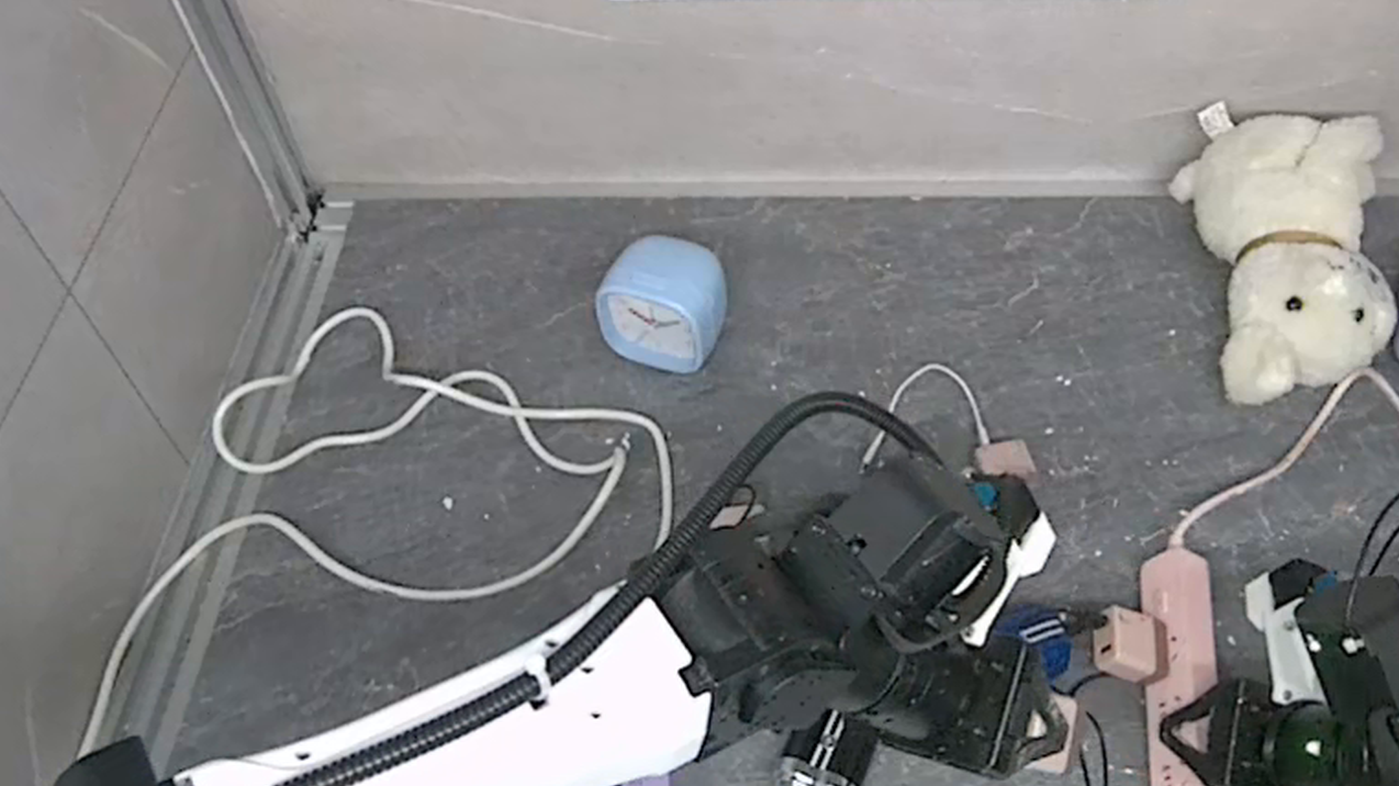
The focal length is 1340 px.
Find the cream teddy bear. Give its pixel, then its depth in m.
(1308, 298), 1.049 m
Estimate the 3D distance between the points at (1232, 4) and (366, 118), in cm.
76.5
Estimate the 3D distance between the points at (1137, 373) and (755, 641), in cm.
64.4
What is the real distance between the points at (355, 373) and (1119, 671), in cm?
65.6
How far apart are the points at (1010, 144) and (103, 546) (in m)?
0.791
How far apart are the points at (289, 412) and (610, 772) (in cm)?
69.9
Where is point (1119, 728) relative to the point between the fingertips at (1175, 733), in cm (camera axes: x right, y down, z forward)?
-3.2, 0.6, 3.1
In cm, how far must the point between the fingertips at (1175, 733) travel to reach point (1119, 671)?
5.4
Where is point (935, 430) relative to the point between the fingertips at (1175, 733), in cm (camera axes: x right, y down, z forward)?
-14.9, -18.3, 18.5
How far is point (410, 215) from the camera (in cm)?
122.7
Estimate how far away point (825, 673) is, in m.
0.549
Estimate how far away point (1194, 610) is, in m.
0.922
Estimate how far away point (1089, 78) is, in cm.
118.5
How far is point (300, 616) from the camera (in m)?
0.974
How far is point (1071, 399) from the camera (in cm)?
109.1
